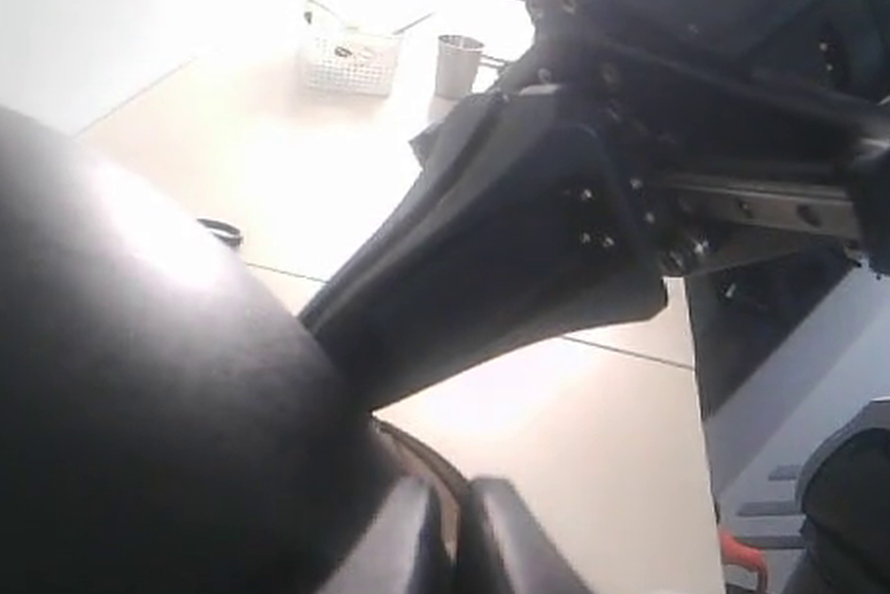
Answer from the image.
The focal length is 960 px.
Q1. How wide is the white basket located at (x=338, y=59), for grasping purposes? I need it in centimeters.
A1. About 7.2 cm.

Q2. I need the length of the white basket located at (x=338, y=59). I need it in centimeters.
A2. Around 12.2 cm long.

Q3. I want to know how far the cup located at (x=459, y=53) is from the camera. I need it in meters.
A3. Maybe 1.224 m.

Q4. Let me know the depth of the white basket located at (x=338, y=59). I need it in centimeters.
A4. Roughly 119.0 cm from the viewpoint.

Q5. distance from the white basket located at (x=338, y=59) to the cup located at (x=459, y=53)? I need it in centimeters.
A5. They're about 15.4 cm apart.

